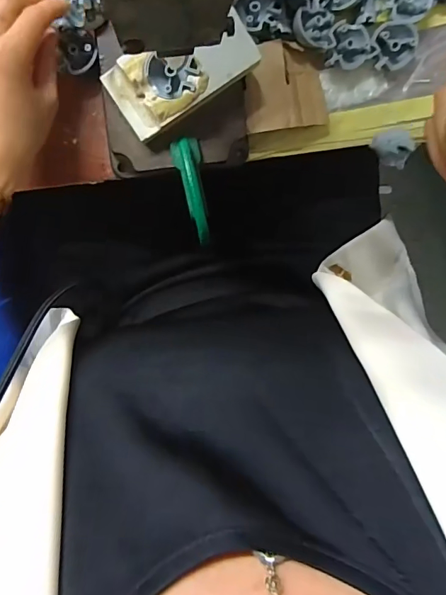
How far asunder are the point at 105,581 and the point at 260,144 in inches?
12.24

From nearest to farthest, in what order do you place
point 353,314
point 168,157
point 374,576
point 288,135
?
point 374,576 → point 353,314 → point 168,157 → point 288,135

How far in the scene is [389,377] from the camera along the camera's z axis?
24.5 cm

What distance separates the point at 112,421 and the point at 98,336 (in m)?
0.113

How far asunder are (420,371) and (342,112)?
0.747ft

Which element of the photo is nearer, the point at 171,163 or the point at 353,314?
the point at 353,314

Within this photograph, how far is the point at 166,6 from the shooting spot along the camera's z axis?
16.0 centimetres

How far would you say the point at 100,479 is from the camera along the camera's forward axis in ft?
0.688

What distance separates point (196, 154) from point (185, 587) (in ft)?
0.862

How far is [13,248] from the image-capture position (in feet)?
1.523

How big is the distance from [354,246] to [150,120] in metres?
0.244

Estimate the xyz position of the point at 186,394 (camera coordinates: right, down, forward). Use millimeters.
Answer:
(-21, 49, 245)

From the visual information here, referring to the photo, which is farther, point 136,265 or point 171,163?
point 136,265

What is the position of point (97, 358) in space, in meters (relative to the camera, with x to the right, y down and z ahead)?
(-0.082, 0.036, 0.280)

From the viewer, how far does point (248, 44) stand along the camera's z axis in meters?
0.294

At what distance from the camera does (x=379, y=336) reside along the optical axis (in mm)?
267

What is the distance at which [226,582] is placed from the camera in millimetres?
179

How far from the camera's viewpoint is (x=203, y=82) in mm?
296

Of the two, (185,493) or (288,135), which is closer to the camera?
(185,493)

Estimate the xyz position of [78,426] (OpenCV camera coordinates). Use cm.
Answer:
(-7.7, 6.5, 23.3)

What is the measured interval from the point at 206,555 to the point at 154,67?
287 millimetres

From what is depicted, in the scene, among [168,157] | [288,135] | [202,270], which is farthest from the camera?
[202,270]

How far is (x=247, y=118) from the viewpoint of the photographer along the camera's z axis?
340 mm
